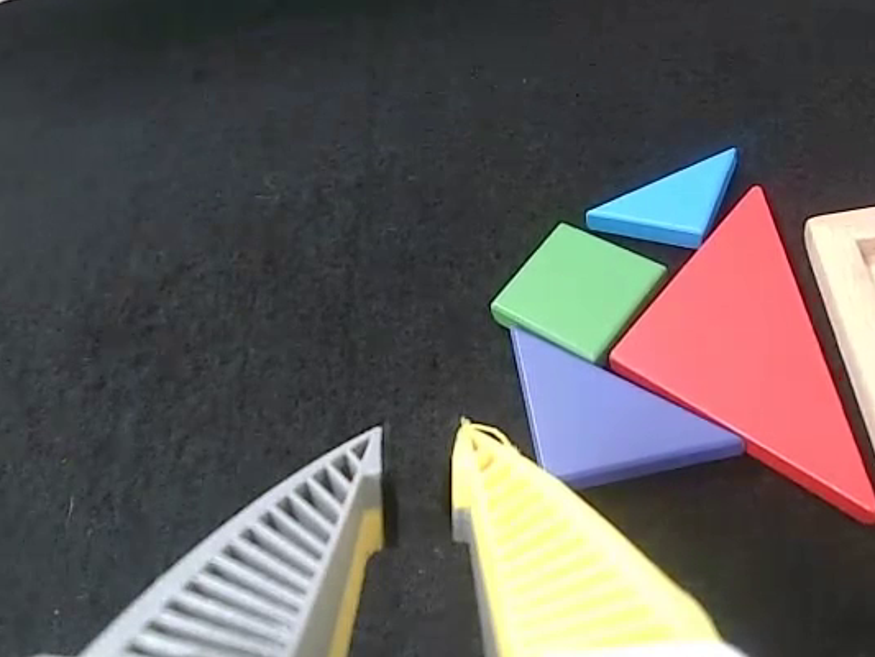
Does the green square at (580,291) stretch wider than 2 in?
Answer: No.
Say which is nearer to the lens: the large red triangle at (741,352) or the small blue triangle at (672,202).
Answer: Between the large red triangle at (741,352) and the small blue triangle at (672,202), the one more in the foreground is the large red triangle.
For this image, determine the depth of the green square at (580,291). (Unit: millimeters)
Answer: The range from the camera to the green square at (580,291) is 204 mm.
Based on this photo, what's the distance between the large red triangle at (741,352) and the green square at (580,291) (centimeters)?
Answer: The actual distance between the large red triangle at (741,352) and the green square at (580,291) is close to 4.3 cm.
